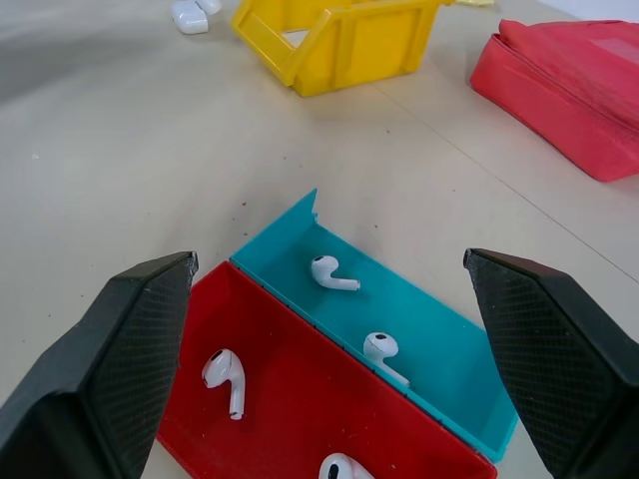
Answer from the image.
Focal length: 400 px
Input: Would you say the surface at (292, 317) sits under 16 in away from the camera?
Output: yes
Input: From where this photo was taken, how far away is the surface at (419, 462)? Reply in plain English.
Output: Seen from the camera, the surface at (419, 462) lies at a depth of 175 mm.
